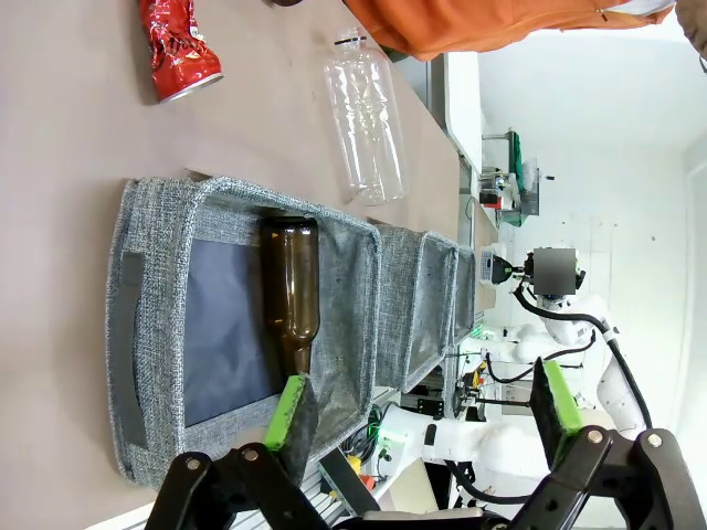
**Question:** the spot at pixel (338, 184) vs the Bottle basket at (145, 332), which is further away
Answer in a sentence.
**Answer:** Between the spot at pixel (338, 184) and the Bottle basket at (145, 332), the one lying at greater depth is the spot at pixel (338, 184).

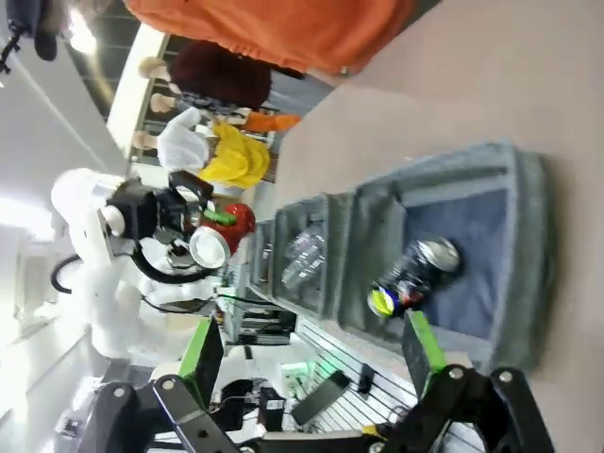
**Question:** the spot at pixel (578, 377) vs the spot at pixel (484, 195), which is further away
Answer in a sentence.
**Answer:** Between the spot at pixel (578, 377) and the spot at pixel (484, 195), the one lying at greater depth is the spot at pixel (484, 195).

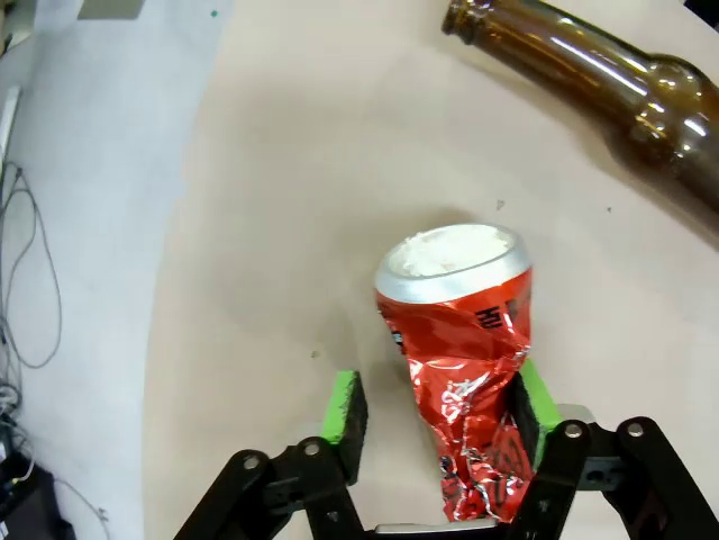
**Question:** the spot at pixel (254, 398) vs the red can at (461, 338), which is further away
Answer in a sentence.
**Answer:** Between the spot at pixel (254, 398) and the red can at (461, 338), the one lying at greater depth is the spot at pixel (254, 398).

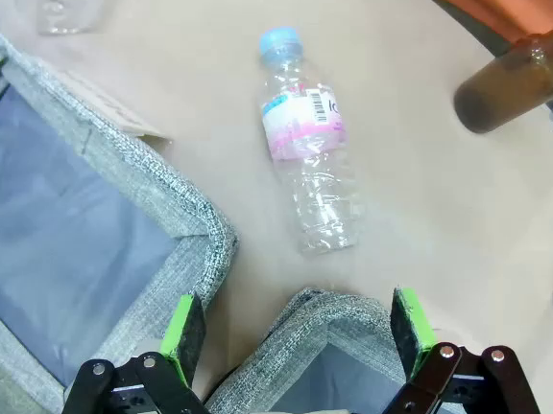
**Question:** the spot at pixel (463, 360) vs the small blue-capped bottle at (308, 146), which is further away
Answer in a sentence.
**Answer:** Between the spot at pixel (463, 360) and the small blue-capped bottle at (308, 146), the one lying at greater depth is the small blue-capped bottle at (308, 146).

